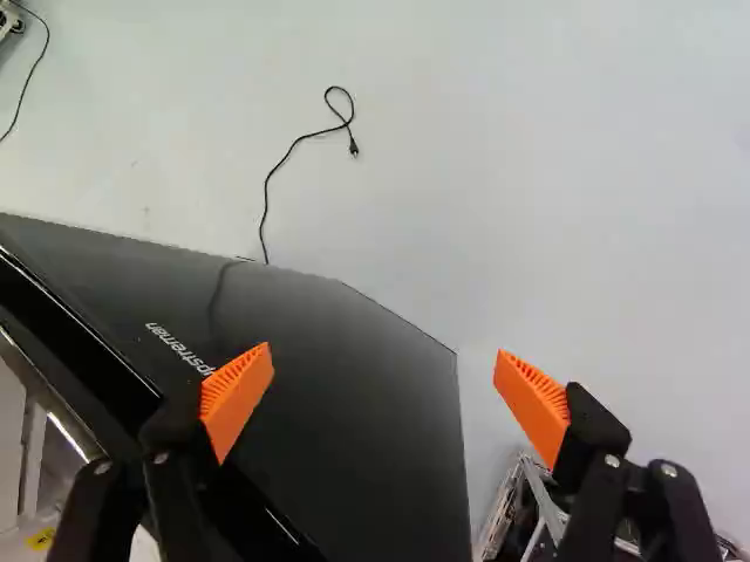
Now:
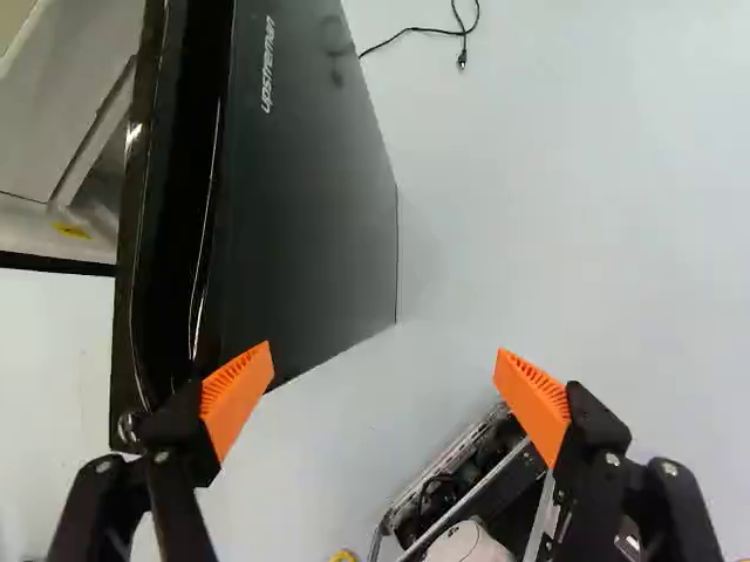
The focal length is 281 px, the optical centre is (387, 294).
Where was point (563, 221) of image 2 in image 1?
[504, 258]
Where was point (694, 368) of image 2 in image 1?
[695, 351]
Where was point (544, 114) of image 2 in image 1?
[445, 167]
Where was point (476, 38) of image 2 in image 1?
[358, 123]
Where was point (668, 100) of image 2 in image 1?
[554, 105]
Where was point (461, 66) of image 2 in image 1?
[354, 155]
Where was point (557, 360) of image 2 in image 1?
hidden
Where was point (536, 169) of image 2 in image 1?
[458, 219]
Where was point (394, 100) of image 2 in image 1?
[310, 206]
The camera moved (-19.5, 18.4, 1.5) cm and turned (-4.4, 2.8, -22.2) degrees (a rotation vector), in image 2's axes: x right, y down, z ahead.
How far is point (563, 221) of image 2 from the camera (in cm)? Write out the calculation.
Match in image 1: (504, 258)
Lens distortion: small
Corrected for the turn = (504, 258) rotated by (4.4, -2.8, 22.2) degrees = (498, 281)
Shift in x = 498 - 563 = -65 px
Pixels from centre = 498 - 387 = 111 px
Depth = (focal length × move right - pixels from centre × move ahead) / shift = (281 × (-19.5) - 111 × 1.5) / (-65) = (-5479.5 - 166.5) / (-65) = -5646 / (-65) = 86.9 cm
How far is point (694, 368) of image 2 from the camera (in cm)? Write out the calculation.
Match in image 1: (695, 351)
Lens distortion: too large to triangulate
Depth by eye ≈ 78.9 cm
